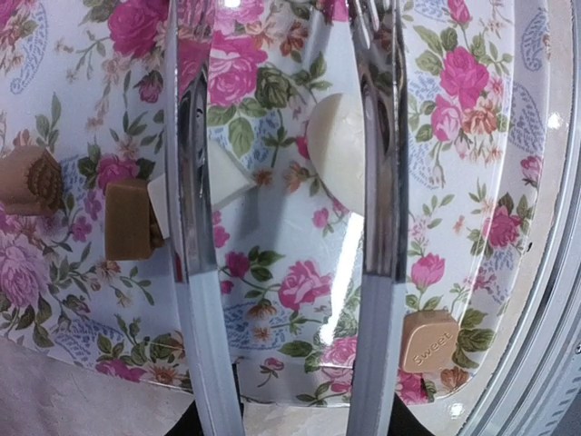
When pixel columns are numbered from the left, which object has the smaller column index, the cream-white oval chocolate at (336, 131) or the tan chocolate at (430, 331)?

The cream-white oval chocolate.

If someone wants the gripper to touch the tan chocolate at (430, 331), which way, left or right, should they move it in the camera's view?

Right.

